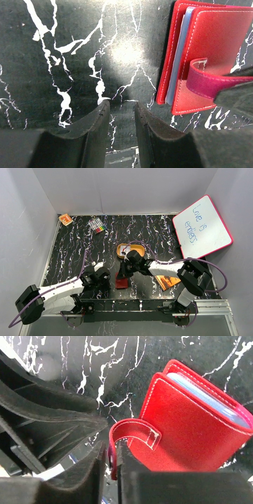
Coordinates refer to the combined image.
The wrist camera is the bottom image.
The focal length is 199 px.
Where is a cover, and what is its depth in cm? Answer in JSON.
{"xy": [191, 428], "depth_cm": 13.3}
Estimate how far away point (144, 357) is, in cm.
17.2
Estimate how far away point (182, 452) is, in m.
0.148
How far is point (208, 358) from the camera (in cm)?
13.5
